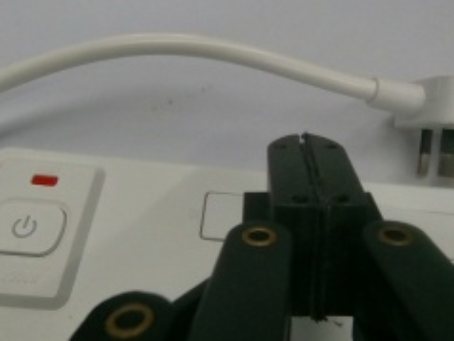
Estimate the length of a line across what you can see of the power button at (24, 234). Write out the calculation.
Real size ~ 1.3 cm
Endpoints: (23, 253), (28, 202)
Apparent size = sqrt((28 - 23)**2 + (253 - 202)**2) = 51 px
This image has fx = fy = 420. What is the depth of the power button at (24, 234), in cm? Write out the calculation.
Depth = focal length * real size / apparent size = 420 * 1.3 / 51 = 10.7 cm
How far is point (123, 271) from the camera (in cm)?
10.2
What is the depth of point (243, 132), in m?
0.16
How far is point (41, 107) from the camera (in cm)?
15.6
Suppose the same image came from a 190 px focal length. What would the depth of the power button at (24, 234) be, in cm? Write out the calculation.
Depth = focal length * real size / apparent size = 190 * 1.3 / 51 = 4.8 cm
